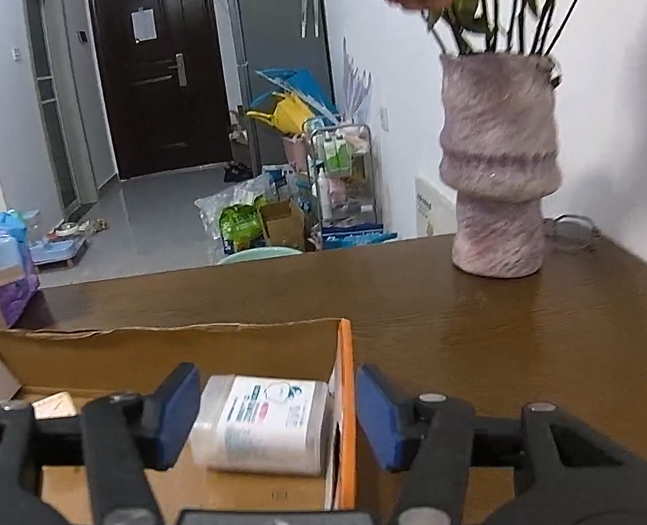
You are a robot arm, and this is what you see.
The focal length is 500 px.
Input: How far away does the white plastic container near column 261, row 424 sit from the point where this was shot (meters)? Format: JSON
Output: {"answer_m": 0.30}
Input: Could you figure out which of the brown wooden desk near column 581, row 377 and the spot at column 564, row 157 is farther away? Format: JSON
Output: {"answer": "spot at column 564, row 157"}
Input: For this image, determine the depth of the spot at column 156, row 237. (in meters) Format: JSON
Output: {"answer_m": 3.13}
